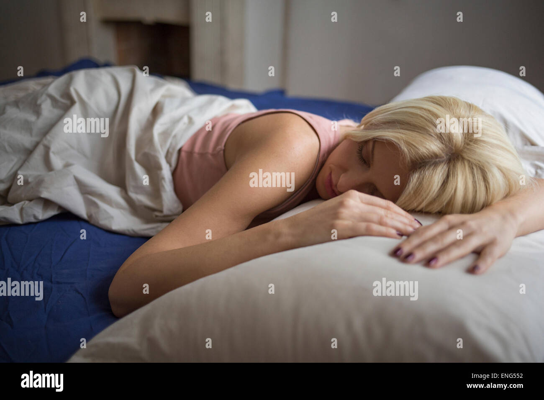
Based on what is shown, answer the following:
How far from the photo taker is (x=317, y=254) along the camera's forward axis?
20.6 inches

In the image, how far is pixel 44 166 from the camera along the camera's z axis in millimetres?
1012

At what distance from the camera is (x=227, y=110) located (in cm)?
125

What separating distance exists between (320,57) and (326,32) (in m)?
0.19

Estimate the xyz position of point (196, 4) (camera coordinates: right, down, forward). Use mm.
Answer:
(-604, -1555, 3182)

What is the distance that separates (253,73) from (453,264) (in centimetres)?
330

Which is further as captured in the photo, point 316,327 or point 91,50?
point 91,50

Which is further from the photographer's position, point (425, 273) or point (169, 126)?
point (169, 126)

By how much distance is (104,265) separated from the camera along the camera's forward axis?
0.81 metres

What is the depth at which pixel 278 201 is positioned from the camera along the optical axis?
81 cm

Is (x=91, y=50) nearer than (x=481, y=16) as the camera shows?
No

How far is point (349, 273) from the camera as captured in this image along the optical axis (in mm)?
484

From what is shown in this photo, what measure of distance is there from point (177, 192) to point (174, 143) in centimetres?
13

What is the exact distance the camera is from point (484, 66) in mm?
2455

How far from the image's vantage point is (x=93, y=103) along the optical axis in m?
1.10

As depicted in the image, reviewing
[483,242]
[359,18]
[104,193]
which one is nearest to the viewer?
[483,242]

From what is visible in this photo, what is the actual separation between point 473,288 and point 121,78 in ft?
3.56

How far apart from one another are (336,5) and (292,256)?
3047 mm

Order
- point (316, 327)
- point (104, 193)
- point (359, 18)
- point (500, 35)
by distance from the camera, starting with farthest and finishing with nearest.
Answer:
point (359, 18)
point (500, 35)
point (104, 193)
point (316, 327)

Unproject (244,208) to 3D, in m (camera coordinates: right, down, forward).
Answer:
(-0.05, 0.02, 0.77)

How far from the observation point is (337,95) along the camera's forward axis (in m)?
3.27

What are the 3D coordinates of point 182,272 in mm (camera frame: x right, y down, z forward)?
(-143, 116, 642)

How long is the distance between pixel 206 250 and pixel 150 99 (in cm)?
67
